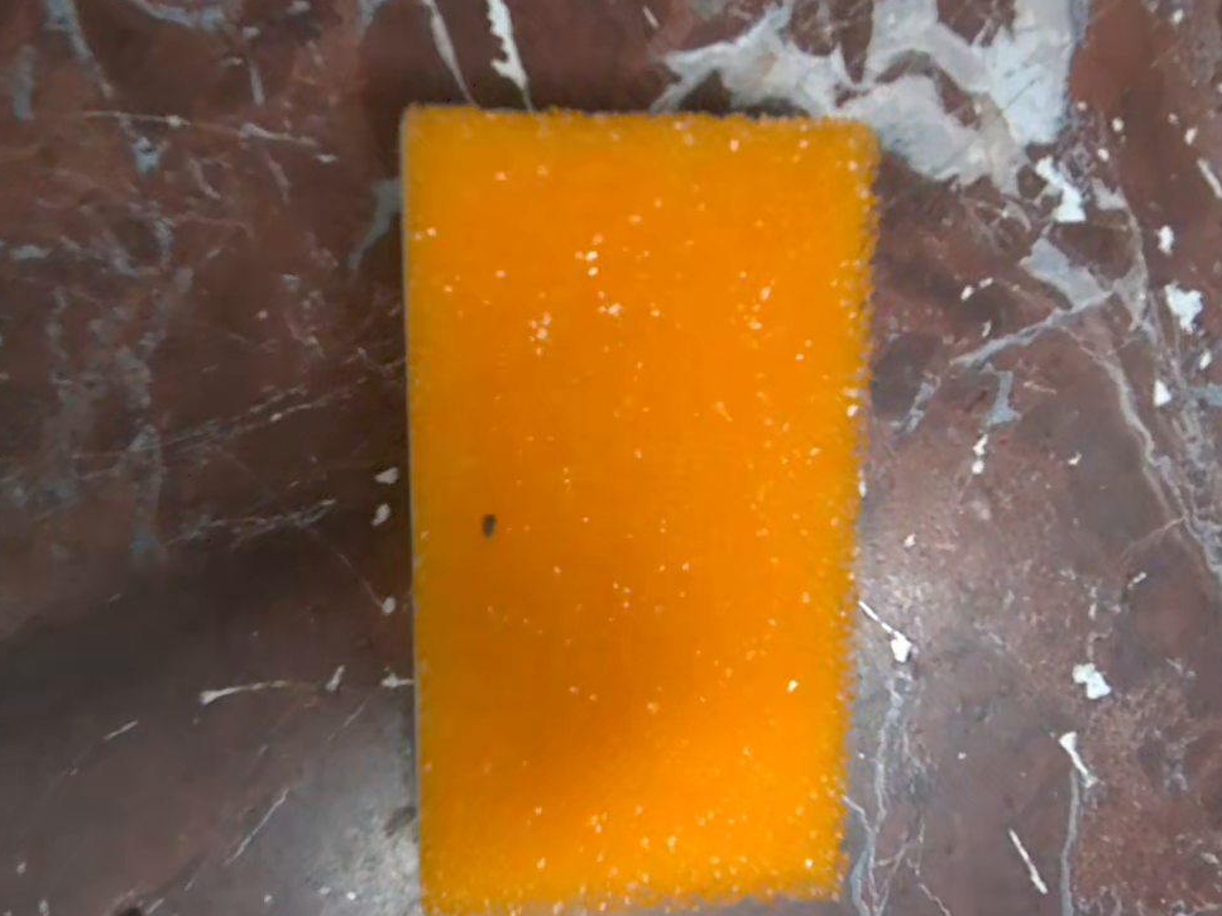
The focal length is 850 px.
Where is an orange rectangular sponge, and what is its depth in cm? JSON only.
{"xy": [637, 263], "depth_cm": 12.2}
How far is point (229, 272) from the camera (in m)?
0.133
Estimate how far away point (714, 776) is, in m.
0.133
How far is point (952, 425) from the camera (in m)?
0.153
